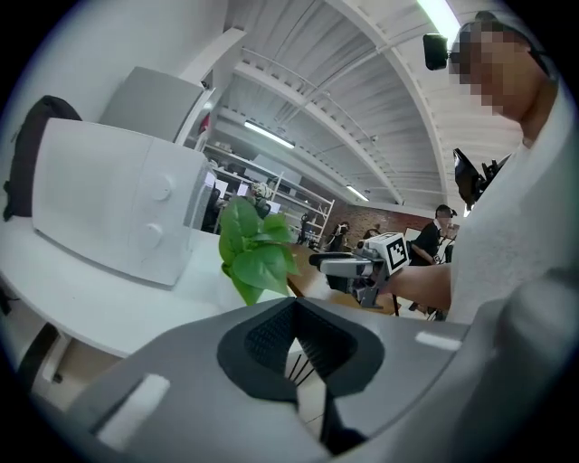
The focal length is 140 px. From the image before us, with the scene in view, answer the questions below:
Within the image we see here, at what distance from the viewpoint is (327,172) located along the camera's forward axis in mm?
4025

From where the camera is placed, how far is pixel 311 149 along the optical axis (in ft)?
11.178

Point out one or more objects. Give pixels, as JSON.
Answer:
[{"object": "plant", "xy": [253, 254]}]

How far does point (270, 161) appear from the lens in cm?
405.1

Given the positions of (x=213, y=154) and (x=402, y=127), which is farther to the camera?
(x=213, y=154)

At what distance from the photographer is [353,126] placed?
198.3cm

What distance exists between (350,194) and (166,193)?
18.264ft

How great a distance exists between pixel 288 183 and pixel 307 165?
1028 millimetres

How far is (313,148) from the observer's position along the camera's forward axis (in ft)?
10.946

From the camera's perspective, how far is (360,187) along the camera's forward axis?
180.42 inches

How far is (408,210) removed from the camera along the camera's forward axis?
3545 millimetres

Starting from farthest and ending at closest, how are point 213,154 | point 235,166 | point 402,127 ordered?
point 235,166 → point 213,154 → point 402,127

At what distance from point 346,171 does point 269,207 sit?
10.147ft

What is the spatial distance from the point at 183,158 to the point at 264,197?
1.705m

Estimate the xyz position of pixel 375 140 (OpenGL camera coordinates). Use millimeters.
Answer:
(1507, 1666, -2006)

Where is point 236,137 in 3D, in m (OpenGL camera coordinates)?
(-1.455, 2.436, -3.001)

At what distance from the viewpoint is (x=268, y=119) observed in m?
2.601

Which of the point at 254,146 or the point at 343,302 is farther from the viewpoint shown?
the point at 254,146
